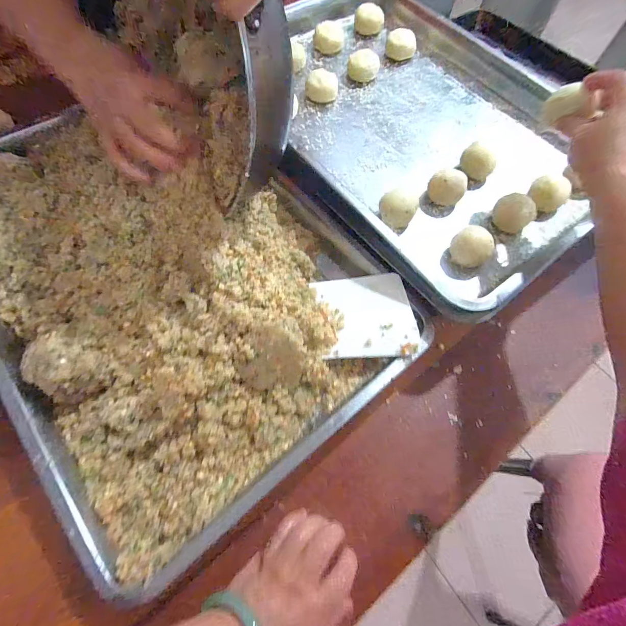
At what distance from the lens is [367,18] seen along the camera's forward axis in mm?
610

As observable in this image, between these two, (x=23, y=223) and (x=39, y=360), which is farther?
(x=23, y=223)

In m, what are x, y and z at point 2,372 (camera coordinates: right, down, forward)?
(-0.307, 0.059, 0.334)

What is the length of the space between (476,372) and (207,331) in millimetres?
309

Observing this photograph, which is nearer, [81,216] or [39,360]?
[39,360]

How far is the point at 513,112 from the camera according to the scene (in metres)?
0.515

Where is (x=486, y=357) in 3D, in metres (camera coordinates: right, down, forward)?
(0.204, 0.052, 0.397)

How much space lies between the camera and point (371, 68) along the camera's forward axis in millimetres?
558

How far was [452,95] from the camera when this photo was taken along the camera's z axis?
0.543 meters

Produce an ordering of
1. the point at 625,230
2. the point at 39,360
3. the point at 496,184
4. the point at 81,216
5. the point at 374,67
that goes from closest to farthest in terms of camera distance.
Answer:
the point at 625,230 → the point at 39,360 → the point at 81,216 → the point at 496,184 → the point at 374,67

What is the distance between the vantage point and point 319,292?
40.4 centimetres

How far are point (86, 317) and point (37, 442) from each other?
0.407 ft

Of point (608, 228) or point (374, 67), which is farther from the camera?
point (374, 67)

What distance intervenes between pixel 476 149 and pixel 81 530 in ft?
1.982

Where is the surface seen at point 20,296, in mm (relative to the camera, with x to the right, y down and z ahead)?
(-337, -19, 388)

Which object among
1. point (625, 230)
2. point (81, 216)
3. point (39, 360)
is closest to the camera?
point (625, 230)

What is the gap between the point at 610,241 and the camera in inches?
11.32

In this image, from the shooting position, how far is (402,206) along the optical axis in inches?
16.30

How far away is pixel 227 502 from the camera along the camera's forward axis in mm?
304

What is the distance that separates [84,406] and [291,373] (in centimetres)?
21.4

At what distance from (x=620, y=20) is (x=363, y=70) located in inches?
76.13

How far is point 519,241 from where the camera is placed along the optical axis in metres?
0.432

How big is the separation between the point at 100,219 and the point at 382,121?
1.391 feet
